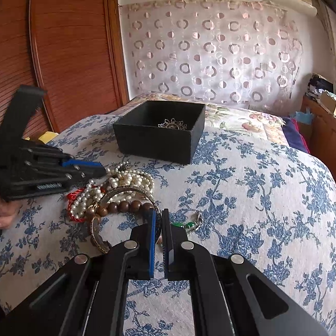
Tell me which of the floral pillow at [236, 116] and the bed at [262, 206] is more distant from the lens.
the floral pillow
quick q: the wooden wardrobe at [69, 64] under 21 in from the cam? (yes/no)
no
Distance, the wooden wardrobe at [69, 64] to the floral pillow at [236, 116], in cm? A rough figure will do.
125 cm
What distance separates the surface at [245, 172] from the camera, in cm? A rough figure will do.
22 cm
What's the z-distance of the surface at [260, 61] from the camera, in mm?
1336 mm
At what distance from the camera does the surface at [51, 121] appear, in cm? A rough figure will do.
75 cm
